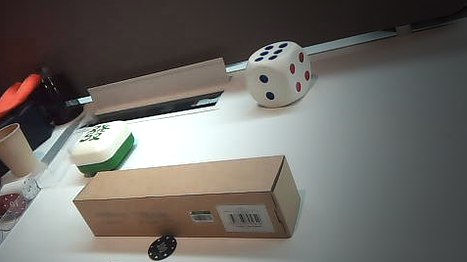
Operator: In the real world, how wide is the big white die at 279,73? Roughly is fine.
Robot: Approximately 110 mm
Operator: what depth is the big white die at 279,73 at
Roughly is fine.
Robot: Approximately 692 mm
